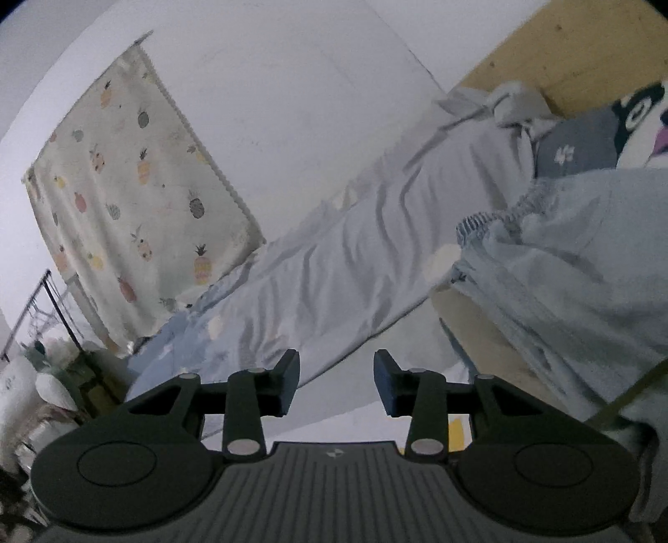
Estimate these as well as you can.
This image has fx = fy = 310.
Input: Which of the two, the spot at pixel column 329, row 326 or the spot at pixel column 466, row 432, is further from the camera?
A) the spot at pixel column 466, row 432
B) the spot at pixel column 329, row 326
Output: B
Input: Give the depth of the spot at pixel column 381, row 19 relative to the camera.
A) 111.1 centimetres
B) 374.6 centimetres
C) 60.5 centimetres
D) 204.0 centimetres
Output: A
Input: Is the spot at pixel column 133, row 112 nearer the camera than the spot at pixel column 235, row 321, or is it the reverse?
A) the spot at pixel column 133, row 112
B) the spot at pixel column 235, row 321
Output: B
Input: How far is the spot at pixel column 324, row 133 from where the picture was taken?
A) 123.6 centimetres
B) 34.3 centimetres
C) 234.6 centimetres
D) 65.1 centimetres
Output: A
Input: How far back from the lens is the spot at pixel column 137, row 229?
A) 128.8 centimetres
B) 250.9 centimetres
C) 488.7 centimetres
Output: A
